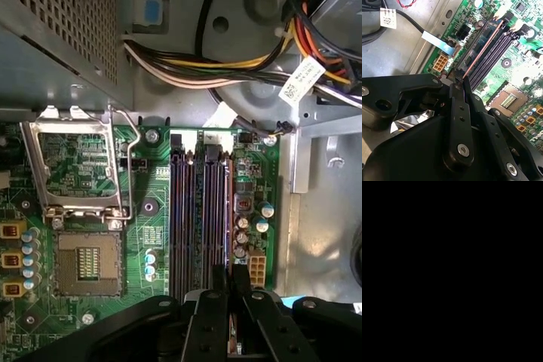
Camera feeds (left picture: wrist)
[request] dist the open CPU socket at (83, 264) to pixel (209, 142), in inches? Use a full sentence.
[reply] The direct distance between the open CPU socket at (83, 264) and pixel (209, 142) works out to 4.3 inches.
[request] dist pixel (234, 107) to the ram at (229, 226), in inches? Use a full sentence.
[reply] The direct distance between pixel (234, 107) and the ram at (229, 226) works out to 3.0 inches.
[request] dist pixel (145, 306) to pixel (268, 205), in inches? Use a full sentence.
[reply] The direct distance between pixel (145, 306) and pixel (268, 205) works out to 4.0 inches.
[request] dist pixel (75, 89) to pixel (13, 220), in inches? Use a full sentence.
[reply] The direct distance between pixel (75, 89) and pixel (13, 220) works out to 4.3 inches.
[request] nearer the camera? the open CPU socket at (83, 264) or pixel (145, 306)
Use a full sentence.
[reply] Between the open CPU socket at (83, 264) and pixel (145, 306), the one closer to the camera is pixel (145, 306).
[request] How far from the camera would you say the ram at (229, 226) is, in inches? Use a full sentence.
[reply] In camera coordinates, the ram at (229, 226) has a depth of 6.9 inches.
